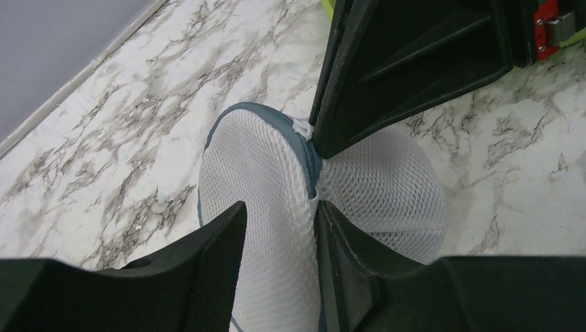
Q: Out of the spot at pixel (251, 226) and the spot at pixel (128, 25), which is closer in?
A: spot at pixel (251, 226)
Q: Out of the spot at pixel (395, 87) and the spot at pixel (322, 40), which is closer in?
A: spot at pixel (395, 87)
Q: Out of the spot at pixel (467, 153) and the spot at pixel (434, 79), which is closer in?
A: spot at pixel (434, 79)
